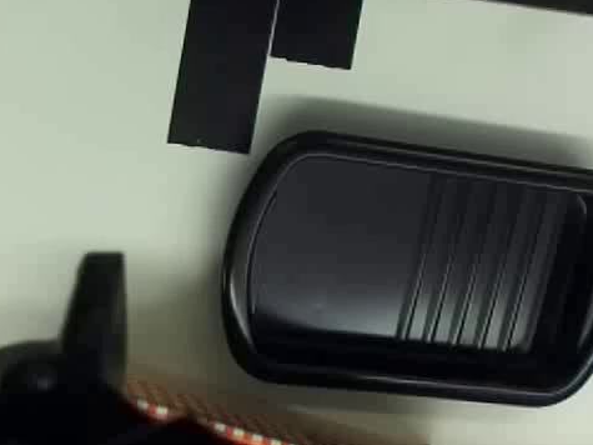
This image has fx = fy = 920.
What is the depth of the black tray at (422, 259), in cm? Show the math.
Real size ≈ 15.0 cm
Edges: (411, 392), (442, 150)
Apparent size = √((442 − 411)² + (392 − 150)²) = 244 px
Distance = focal length × real size / apparent size = 920 × 15.0 / 244 = 56.6 cm
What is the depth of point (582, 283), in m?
0.58
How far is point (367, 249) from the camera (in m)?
0.56
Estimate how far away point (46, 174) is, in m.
0.53
